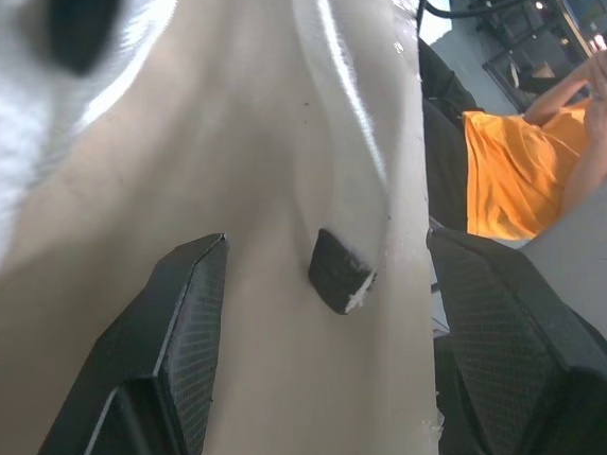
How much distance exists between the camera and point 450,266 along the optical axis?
0.305 feet

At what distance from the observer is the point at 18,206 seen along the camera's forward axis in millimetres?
81

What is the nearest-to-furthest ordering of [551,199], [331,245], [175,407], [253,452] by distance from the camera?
[175,407] < [253,452] < [331,245] < [551,199]

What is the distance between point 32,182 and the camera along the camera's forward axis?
3.31 inches

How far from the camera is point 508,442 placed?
69 millimetres

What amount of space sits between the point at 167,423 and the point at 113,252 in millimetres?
42

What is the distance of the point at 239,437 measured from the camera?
0.298ft

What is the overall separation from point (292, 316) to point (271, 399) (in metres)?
0.023

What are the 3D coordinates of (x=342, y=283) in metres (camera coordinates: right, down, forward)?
(0.012, 0.017, 0.126)

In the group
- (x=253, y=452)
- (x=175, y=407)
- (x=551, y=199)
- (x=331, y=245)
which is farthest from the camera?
(x=551, y=199)

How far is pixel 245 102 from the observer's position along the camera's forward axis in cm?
14.0

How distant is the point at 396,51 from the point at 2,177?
225mm

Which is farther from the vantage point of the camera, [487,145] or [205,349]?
[487,145]

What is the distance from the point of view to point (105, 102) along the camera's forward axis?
104 mm

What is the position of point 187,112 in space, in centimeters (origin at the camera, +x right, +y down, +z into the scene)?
(-3.4, -3.4, 12.1)

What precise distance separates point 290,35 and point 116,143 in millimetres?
101

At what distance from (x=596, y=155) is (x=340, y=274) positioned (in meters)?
0.964

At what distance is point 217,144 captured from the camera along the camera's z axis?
0.124m

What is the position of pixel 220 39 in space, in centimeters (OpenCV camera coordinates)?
(-2.9, -6.5, 14.3)

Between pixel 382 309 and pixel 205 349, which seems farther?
pixel 382 309

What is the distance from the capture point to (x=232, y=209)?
0.118 metres

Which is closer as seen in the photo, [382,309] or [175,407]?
[175,407]

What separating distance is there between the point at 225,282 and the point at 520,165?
37.22 inches
